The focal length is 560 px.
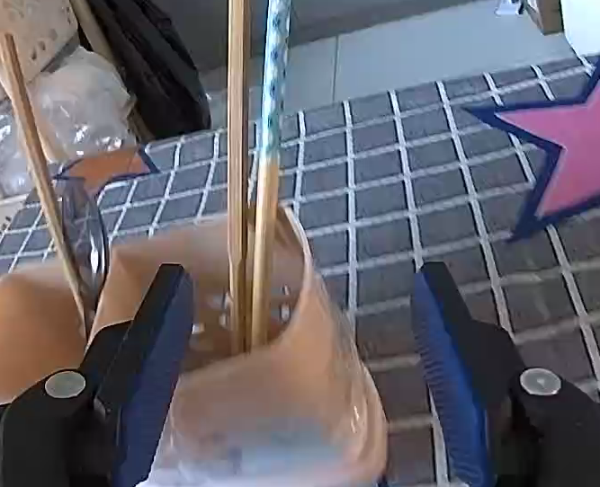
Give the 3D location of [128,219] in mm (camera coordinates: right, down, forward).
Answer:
(-155, -18, 485)

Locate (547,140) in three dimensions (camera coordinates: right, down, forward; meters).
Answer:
(0.182, -0.070, 0.373)

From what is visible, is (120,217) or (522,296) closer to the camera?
(522,296)

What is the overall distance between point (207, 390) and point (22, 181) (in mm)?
656

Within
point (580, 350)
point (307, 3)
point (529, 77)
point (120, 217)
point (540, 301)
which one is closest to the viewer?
point (580, 350)

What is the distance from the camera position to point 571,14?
3.971ft

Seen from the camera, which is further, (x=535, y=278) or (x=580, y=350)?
(x=535, y=278)

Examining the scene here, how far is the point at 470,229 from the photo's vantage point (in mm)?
345

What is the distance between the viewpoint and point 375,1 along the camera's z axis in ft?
5.848

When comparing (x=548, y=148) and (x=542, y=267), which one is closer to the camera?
(x=542, y=267)

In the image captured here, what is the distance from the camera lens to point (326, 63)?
69.93 inches

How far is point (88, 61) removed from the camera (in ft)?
2.396

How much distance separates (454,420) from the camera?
8.9cm

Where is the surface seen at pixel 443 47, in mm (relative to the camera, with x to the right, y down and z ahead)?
(452, -599, 1603)

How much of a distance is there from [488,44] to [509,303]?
146.3 centimetres

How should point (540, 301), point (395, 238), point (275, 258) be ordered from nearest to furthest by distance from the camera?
1. point (275, 258)
2. point (540, 301)
3. point (395, 238)

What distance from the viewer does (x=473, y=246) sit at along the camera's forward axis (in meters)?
0.335

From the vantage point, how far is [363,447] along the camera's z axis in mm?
245

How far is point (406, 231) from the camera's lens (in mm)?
365

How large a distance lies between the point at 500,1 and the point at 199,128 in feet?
4.495

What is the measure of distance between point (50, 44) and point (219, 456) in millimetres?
656

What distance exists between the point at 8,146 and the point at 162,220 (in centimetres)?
35.4

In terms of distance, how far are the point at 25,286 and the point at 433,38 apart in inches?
65.82
